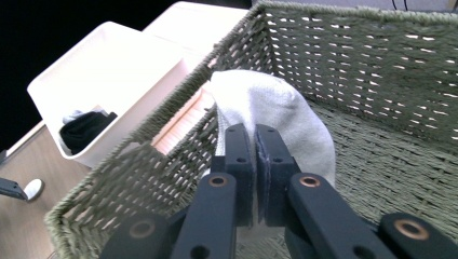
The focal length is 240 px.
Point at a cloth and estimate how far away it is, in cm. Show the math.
Location: (83, 128)
Edge pixels: (65, 144), (101, 113)
Apparent span = √((101 - 65)² + (144 - 113)²) = 48 px
Physical span ≈ 5.4 cm
Depth = focal length · physical span / apparent span = 240 · 5.4 / 48 = 27.0 cm
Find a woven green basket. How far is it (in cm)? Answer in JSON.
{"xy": [367, 59], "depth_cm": 19.8}
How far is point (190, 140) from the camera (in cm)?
23.3
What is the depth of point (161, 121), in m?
0.20
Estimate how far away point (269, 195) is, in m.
0.08
